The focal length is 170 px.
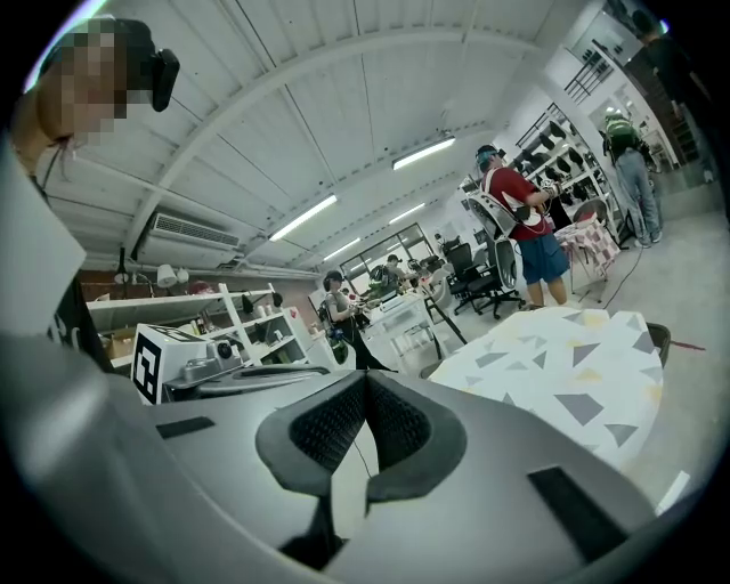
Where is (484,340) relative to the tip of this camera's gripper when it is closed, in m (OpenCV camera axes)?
(0.504, 0.171, 0.518)

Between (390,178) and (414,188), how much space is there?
4.319ft

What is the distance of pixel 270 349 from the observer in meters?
2.088

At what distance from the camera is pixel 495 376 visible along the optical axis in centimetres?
42.0

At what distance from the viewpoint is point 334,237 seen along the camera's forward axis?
473.4 cm

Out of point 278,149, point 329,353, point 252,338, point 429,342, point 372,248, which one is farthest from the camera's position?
point 372,248

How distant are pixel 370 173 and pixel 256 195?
1.837 m

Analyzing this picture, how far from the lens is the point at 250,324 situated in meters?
1.946

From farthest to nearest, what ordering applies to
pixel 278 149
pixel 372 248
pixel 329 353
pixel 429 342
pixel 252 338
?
pixel 372 248
pixel 329 353
pixel 429 342
pixel 252 338
pixel 278 149

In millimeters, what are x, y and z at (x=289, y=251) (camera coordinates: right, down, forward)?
(-1931, -901, 4098)

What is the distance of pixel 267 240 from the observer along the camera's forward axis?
8.924ft

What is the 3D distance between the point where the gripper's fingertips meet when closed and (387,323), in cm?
189.6

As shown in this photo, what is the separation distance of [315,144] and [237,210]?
56.09 inches

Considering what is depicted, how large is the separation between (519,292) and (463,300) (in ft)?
3.269

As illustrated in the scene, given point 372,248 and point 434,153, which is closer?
point 434,153

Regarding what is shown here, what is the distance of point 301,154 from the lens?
177.9 centimetres

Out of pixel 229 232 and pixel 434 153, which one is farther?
pixel 434 153

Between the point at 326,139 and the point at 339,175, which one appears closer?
the point at 326,139

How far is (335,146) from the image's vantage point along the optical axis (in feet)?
6.297

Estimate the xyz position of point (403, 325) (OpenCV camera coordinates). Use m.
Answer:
(0.423, 0.435, 1.893)

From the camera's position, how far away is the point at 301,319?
3.341 meters

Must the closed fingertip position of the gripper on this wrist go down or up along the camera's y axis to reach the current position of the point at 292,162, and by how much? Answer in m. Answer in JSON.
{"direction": "up", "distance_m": 1.648}

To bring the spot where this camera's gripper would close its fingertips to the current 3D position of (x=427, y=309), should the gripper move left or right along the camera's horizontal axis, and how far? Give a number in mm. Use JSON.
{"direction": "right", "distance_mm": 666}

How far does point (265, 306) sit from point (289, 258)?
7.363 feet

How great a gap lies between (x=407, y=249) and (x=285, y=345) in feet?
13.361

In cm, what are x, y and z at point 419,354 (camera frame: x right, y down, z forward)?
(76.8, 96.5, 232.8)

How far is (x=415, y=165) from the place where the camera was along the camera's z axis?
3.153 meters
